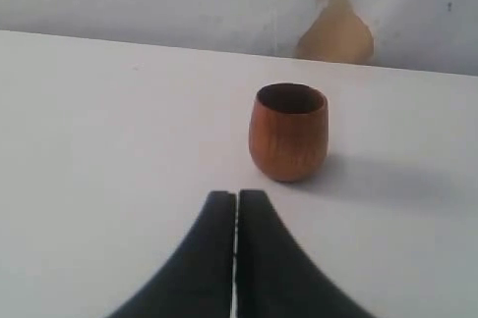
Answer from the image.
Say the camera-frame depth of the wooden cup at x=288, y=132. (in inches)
16.7 inches

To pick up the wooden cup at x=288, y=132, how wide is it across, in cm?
7.2 centimeters

